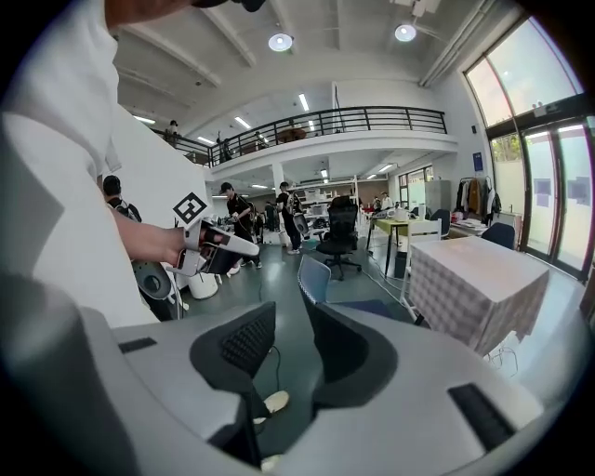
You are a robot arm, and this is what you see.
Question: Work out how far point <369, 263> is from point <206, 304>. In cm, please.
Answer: 258.5

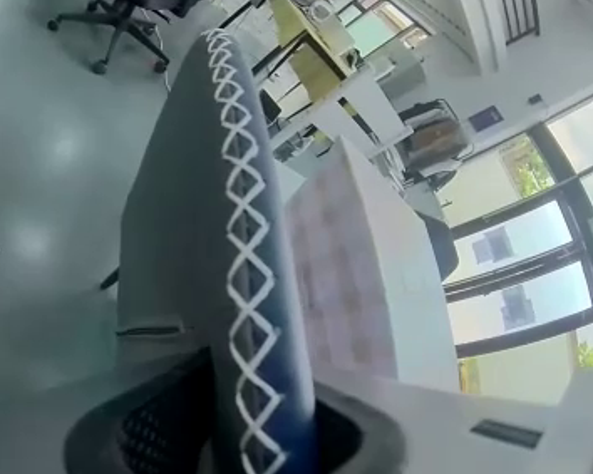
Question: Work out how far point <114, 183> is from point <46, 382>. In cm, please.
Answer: 71.6

